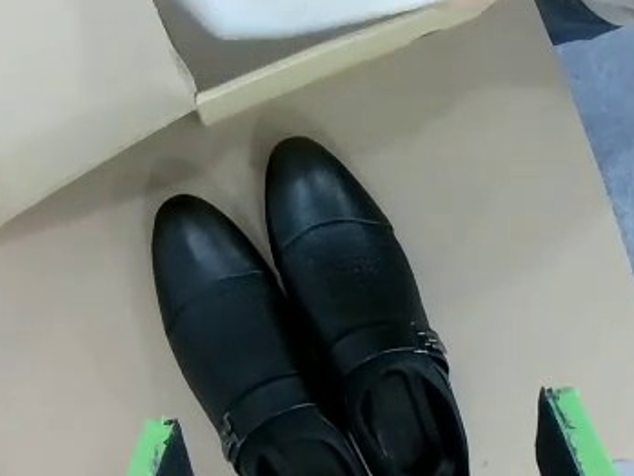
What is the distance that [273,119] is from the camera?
0.473 metres

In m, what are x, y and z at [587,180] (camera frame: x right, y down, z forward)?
(0.220, -0.045, 0.506)

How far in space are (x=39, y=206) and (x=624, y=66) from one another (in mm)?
1423

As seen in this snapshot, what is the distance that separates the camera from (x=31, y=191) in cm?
41.6

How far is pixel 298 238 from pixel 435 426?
153 mm

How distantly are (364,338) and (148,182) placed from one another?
19.3 cm

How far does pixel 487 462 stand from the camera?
51.0cm

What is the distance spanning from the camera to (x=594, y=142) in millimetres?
1446

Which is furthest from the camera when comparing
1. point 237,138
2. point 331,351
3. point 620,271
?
point 620,271

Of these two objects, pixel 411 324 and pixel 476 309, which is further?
pixel 476 309

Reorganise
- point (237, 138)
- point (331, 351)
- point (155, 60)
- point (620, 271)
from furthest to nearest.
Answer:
point (620, 271) → point (237, 138) → point (331, 351) → point (155, 60)

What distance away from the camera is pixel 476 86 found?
48.9cm

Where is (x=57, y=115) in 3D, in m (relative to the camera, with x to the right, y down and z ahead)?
(-0.161, -0.074, 0.381)

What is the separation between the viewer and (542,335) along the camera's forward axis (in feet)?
1.668

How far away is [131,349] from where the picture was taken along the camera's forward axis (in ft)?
1.550

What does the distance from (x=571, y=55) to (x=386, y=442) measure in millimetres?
1284

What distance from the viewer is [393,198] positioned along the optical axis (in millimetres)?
487

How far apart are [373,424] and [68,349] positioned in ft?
0.759

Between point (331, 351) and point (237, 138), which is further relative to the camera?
point (237, 138)

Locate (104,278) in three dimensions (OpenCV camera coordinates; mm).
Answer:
(-156, 31, 466)

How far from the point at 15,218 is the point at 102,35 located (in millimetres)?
177

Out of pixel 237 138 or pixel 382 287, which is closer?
pixel 382 287

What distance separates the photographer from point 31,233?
45.7 centimetres
